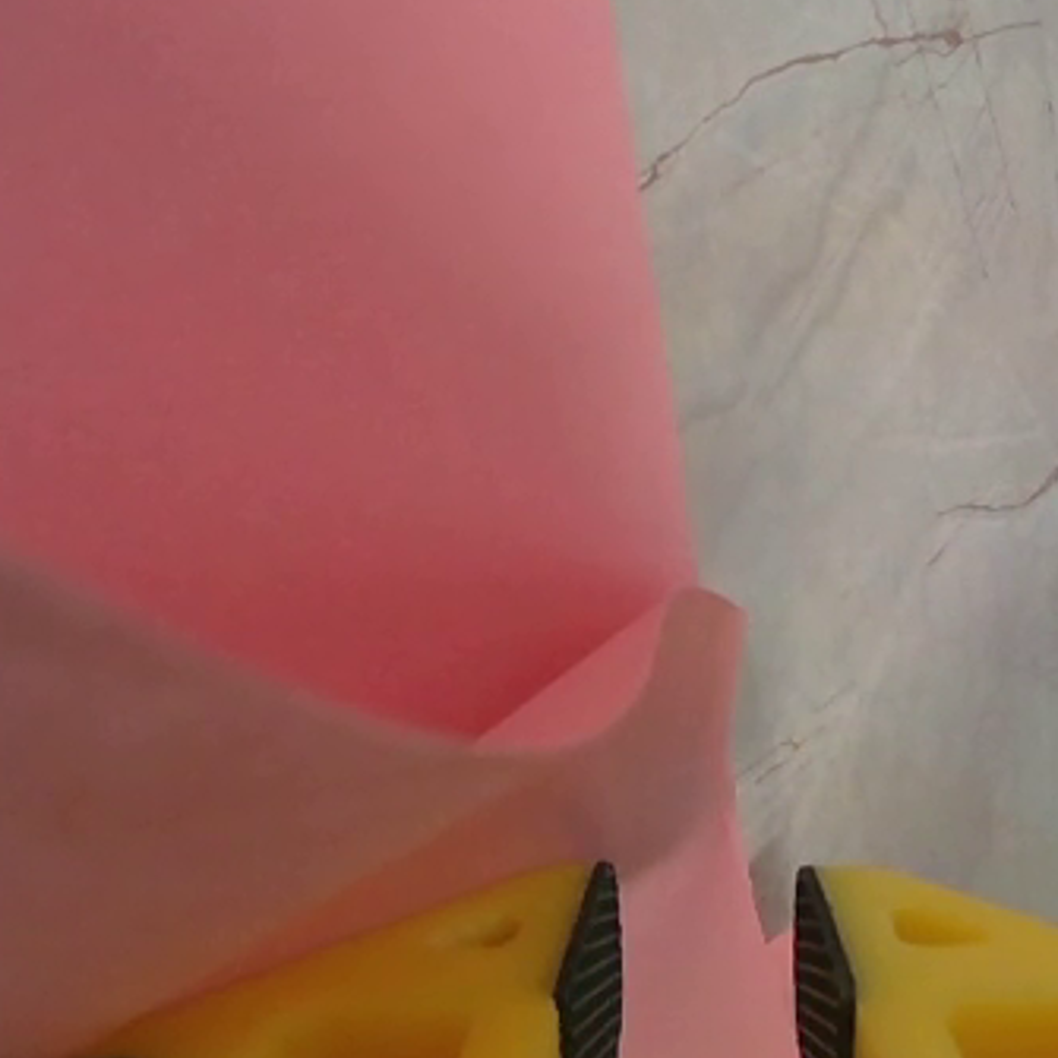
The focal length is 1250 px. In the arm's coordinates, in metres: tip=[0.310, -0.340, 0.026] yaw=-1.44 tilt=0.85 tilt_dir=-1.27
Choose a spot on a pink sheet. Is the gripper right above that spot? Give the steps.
Pink sheet: pixel (194, 535)
Where the gripper would land: (632, 886)
Error right in the image ≈ -0.030 m
Error up in the image ≈ 0.039 m
Image right, in the arm's axes = (cos(yaw), sin(yaw)) = (cos(-1.44), sin(-1.44)) = (0.130, -0.991)
Image up, in the arm's axes = (-sin(yaw), cos(yaw)) = (0.991, 0.130)
Move = error right · image right + error up · image up = -0.030 · (0.130, -0.991) + 0.039 · (0.991, 0.130) = (0.035, 0.035) m
Target = tip + move = (0.310, -0.340) + (0.035, 0.035) = (0.345, -0.305) m
Length of the move = √(0.035² + 0.035²) = 0.049 m
Lined up (within 0.02 m)? 0.049 ≥ 0.02, so no
